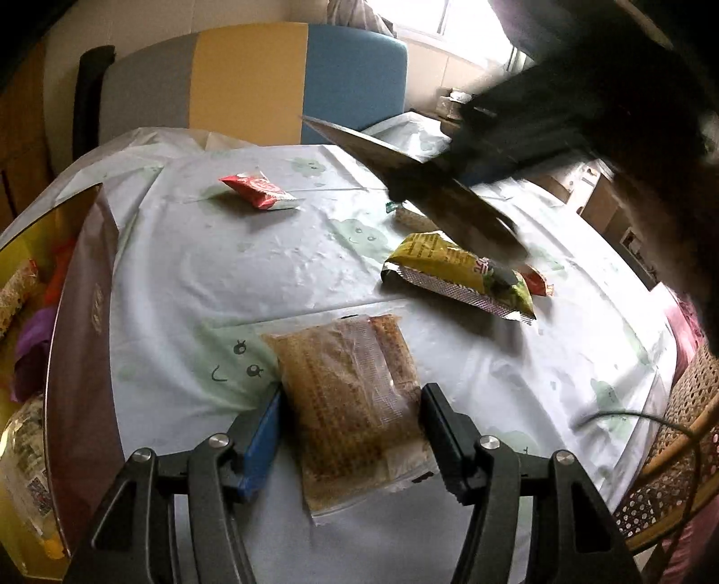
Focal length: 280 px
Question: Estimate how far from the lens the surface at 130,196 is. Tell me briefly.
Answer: Roughly 22.9 centimeters.

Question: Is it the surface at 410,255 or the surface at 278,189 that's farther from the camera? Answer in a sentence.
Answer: The surface at 278,189 is further away.

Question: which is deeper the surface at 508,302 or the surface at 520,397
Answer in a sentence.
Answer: The surface at 508,302 is the more distant one.

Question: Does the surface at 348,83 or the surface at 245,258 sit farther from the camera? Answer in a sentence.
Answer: My answer is the surface at 348,83.

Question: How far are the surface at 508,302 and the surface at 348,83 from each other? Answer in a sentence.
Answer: I get 93.9 centimeters.

